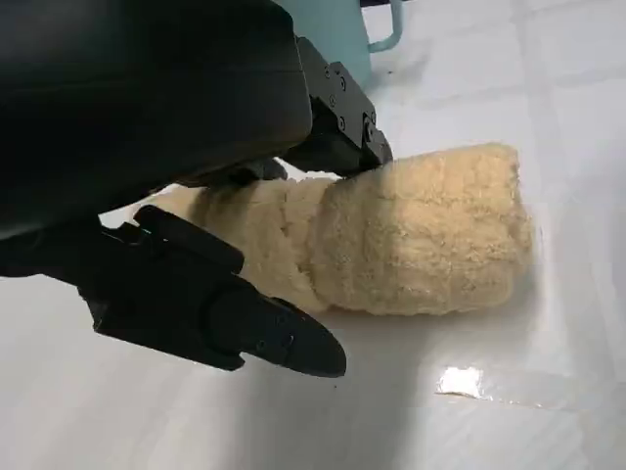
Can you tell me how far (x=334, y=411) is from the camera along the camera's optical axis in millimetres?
156

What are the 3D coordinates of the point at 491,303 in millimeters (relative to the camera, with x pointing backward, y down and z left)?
(-139, 24, -63)

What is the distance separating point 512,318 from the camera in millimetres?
152

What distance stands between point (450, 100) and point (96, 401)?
27.9cm

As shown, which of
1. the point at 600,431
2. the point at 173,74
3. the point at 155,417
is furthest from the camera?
the point at 155,417

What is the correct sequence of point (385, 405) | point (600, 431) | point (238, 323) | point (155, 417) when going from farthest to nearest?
point (155, 417)
point (385, 405)
point (600, 431)
point (238, 323)

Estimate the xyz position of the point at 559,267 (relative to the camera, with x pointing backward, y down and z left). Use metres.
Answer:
(-0.158, 0.013, -0.100)

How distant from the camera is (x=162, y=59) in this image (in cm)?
5.9

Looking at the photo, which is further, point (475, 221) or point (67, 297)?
point (67, 297)

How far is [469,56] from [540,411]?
244 mm

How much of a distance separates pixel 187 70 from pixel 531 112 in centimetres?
21.8

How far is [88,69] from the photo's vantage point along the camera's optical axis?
52 millimetres

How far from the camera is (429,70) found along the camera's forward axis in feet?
0.940

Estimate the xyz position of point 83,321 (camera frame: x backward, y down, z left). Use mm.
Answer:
(-252, 56, 155)

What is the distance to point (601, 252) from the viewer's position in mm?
156

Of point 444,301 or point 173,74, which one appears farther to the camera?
point 444,301

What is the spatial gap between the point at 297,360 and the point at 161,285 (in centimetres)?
4.2

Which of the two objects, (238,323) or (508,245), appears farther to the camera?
(508,245)

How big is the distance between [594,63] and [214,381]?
28.0cm

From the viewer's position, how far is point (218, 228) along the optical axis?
0.151 metres

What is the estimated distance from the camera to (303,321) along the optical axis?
0.106 metres

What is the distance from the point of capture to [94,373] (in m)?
0.219

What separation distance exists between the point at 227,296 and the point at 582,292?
13.7cm
